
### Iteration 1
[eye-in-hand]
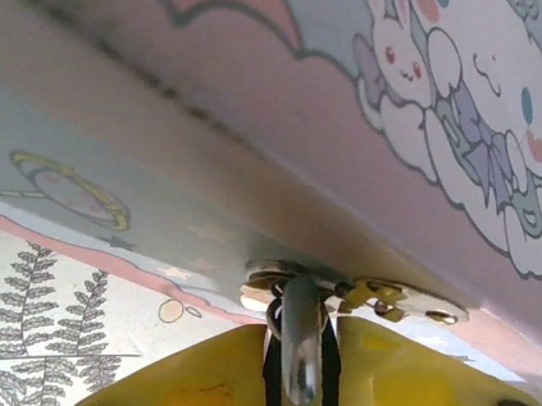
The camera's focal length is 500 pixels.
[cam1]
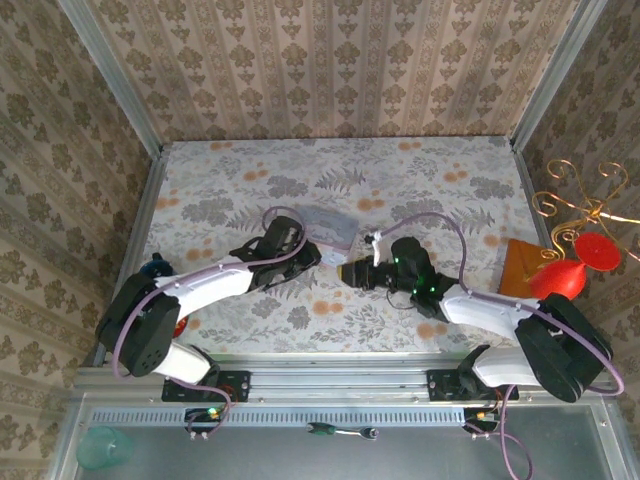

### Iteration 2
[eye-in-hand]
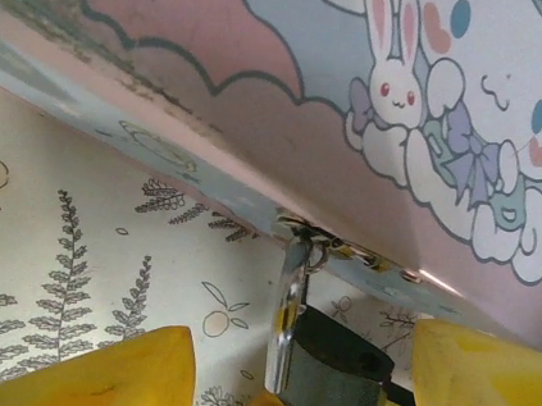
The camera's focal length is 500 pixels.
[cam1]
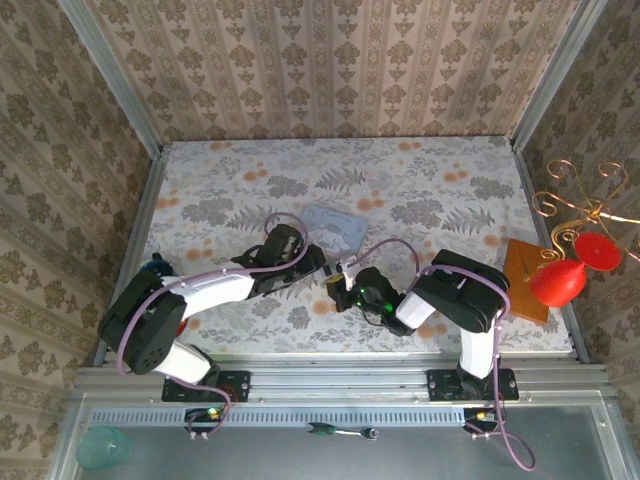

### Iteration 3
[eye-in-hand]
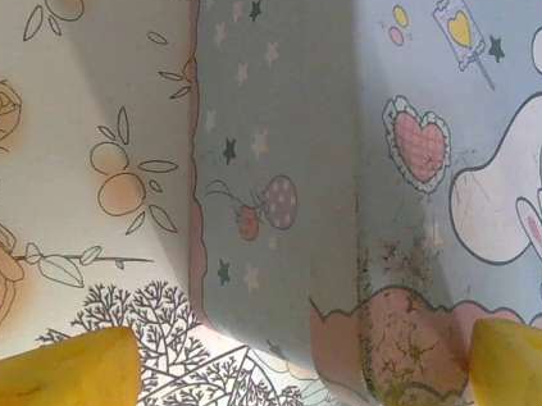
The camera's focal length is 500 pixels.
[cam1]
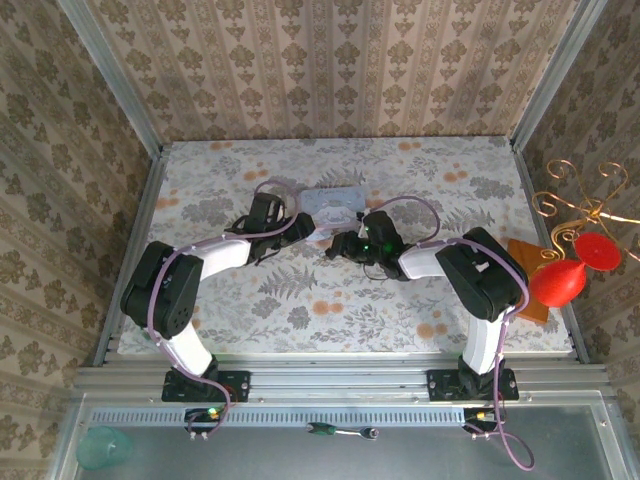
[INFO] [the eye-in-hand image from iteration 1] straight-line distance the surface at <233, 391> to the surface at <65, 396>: 0.10 m
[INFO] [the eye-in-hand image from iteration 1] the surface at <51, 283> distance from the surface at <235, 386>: 0.09 m
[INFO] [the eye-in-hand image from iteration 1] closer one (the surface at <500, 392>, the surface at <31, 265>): The surface at <500, 392>
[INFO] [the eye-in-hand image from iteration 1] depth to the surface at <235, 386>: 0.07 m
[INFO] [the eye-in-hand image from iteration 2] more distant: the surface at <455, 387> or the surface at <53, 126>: The surface at <53, 126>
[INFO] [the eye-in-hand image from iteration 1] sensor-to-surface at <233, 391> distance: 0.07 m
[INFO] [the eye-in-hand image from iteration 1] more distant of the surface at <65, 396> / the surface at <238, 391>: The surface at <65, 396>
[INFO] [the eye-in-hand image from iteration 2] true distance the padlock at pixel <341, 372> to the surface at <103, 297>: 0.06 m
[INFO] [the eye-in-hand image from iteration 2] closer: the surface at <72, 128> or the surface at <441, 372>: The surface at <441, 372>
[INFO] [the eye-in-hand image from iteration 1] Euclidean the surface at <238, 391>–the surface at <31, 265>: 0.09 m
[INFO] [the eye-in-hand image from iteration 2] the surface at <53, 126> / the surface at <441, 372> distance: 0.10 m
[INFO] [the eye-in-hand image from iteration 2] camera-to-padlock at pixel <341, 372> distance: 0.12 m
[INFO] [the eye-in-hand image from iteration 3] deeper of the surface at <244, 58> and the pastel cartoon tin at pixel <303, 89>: The surface at <244, 58>
